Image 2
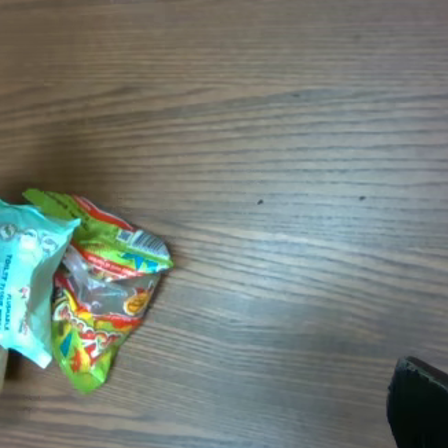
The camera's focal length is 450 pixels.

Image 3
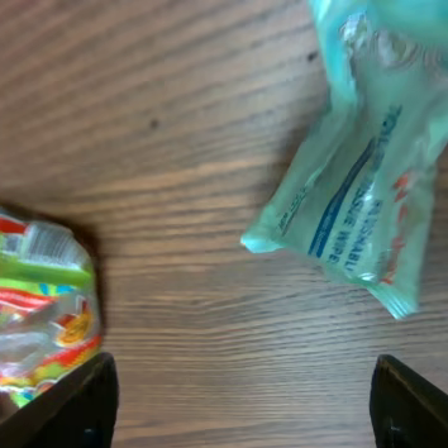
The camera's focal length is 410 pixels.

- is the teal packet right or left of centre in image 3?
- right
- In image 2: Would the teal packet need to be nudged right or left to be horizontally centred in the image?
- right
